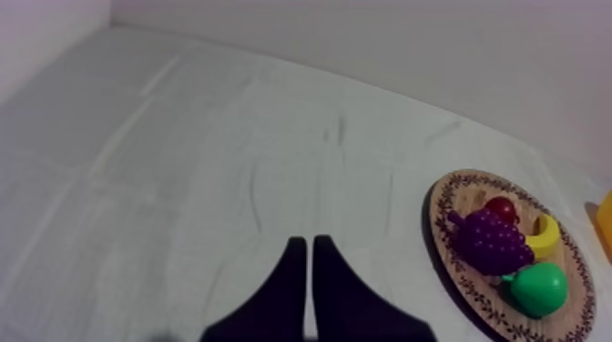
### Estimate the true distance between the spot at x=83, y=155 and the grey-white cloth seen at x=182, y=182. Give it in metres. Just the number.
0.131

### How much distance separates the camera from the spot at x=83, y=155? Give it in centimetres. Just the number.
35.3

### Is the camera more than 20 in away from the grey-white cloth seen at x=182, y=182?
No

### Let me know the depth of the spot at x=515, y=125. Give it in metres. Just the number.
0.693

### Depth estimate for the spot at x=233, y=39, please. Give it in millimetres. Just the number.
639

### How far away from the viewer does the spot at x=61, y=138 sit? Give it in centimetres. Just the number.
36.0

